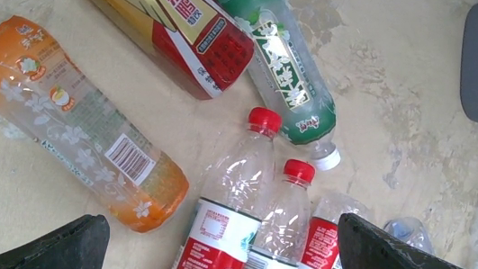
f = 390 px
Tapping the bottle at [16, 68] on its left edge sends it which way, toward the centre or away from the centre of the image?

toward the centre

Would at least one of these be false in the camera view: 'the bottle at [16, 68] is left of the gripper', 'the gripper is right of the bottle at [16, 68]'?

no

